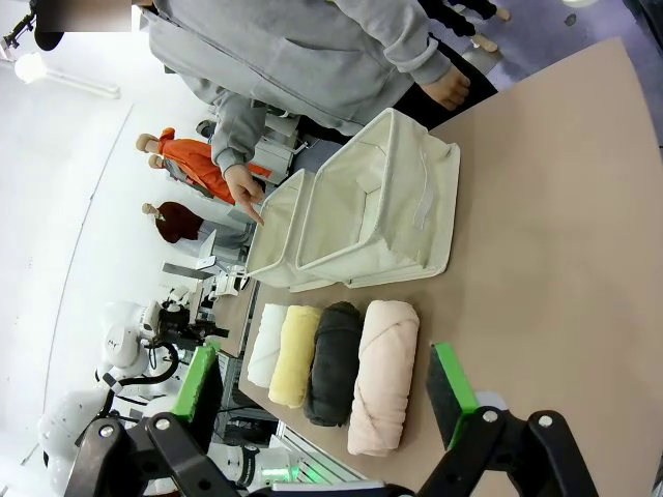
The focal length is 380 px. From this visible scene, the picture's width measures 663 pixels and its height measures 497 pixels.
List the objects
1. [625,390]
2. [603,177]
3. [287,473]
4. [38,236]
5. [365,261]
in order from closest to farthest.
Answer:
[625,390]
[603,177]
[365,261]
[287,473]
[38,236]

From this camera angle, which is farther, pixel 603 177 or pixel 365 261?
pixel 365 261

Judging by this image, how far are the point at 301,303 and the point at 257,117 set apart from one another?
47.4 centimetres

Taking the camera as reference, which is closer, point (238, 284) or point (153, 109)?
point (238, 284)

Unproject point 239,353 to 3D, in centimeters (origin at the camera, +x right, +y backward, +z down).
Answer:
(-51.5, -198.9, 54.0)

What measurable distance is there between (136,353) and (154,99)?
5.006 m

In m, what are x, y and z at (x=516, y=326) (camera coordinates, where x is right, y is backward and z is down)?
(0.204, -0.380, 0.079)

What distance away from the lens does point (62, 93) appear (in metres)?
3.957

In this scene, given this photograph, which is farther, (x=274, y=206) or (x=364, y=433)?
(x=274, y=206)

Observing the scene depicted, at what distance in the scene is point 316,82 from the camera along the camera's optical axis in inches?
27.89

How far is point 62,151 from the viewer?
390.9 centimetres

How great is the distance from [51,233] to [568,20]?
17.083ft

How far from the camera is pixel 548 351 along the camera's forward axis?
33.3 cm

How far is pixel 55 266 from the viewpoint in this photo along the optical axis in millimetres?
3663

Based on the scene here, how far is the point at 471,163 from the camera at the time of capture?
525 millimetres

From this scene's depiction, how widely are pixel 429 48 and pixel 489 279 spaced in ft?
1.254

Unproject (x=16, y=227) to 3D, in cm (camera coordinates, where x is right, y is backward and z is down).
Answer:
(-387.9, -342.1, -35.0)

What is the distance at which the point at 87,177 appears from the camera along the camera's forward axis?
4.082 meters

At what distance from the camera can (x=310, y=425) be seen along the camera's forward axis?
2.315 feet

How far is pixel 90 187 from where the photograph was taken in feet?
13.420

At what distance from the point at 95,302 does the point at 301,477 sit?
13.341 ft

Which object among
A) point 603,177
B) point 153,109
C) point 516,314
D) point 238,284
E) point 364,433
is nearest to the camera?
point 603,177

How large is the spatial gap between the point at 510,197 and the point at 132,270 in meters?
4.710
